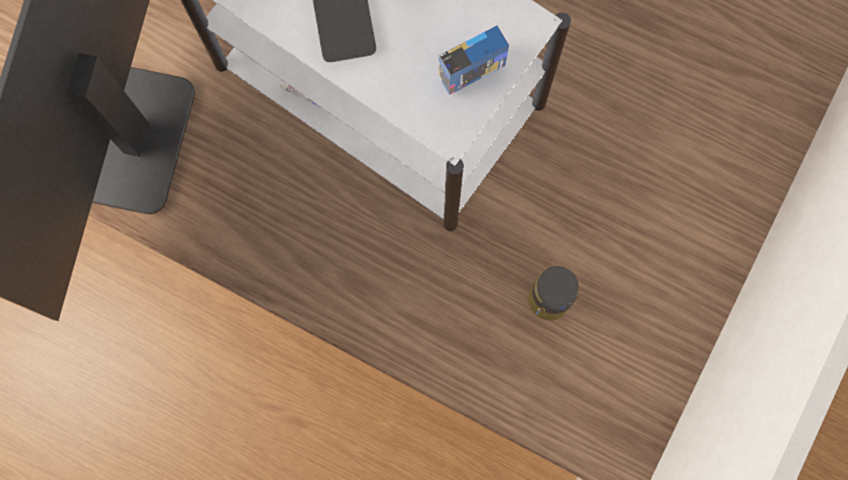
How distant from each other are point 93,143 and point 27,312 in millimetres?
1074

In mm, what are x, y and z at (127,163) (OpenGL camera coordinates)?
(-447, 115, -1676)

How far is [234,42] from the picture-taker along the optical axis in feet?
5.106

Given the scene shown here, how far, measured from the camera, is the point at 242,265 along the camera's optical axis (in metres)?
1.652

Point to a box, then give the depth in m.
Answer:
(473, 60), 1.311 m

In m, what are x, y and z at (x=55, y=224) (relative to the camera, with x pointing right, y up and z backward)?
(-0.488, 0.021, -1.473)

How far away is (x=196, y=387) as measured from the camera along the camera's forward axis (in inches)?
96.52

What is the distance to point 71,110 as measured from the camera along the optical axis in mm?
1447

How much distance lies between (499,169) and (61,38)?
657mm

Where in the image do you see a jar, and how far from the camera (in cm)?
(553, 293), 151.4 cm

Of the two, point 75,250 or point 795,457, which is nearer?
point 795,457

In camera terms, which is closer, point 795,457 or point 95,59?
point 795,457

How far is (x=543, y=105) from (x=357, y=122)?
314 millimetres

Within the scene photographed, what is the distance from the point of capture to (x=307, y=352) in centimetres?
246.7

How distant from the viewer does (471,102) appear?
1.373 meters

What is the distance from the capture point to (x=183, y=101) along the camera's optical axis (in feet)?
5.567

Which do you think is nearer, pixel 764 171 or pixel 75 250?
pixel 75 250

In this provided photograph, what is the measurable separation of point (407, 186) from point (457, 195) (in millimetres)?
223

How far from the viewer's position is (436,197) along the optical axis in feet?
5.467
